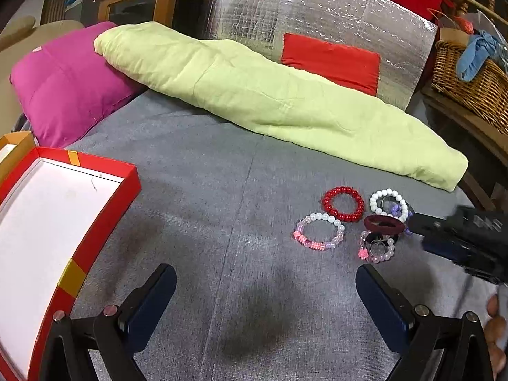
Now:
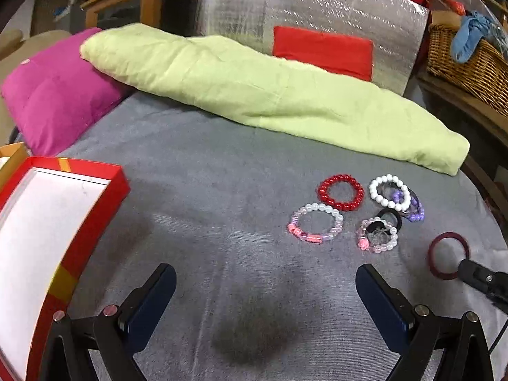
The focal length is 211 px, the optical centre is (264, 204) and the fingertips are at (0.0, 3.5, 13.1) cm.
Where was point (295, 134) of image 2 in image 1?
[301, 144]
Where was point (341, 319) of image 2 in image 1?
[340, 321]
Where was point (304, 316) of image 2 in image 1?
[306, 317]
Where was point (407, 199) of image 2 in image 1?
[405, 213]
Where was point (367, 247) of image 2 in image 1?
[366, 257]
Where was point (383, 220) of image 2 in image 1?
[381, 232]
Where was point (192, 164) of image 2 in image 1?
[201, 166]
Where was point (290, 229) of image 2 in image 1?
[295, 236]
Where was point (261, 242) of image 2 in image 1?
[267, 246]
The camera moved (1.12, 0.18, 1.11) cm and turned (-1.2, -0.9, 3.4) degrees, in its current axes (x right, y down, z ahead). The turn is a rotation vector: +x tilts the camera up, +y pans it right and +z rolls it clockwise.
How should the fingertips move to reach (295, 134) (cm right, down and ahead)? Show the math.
In image 1: (301, 144)
Lens distortion: small
Without the rotation = (301, 144) rotated by (1.2, 0.9, -3.4) degrees = (301, 137)
Shift in x = 301 − 295 = 6 px, too small to triangulate
Estimated depth ≈ 33.2 cm
Right of the camera ≈ 5.1 cm
Down from the camera ≈ -11.6 cm
Offset = (right, down, depth) − fingertips = (5.1, -11.6, 33.2) − (0.0, 3.5, 13.1) = (5.1, -15.1, 20.1) cm
Would closing now pinch that exact spot? no
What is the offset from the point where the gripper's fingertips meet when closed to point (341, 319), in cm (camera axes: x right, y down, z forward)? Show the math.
In image 1: (340, 321)
Lens distortion: too large to triangulate
Estimated depth ≈ 13.7 cm
Right of the camera ≈ 5.9 cm
Down from the camera ≈ 8.8 cm
Offset = (right, down, depth) − fingertips = (5.9, 8.8, 13.7) − (0.0, 3.5, 13.1) = (5.9, 5.3, 0.6) cm
Would closing now pinch that exact spot? no
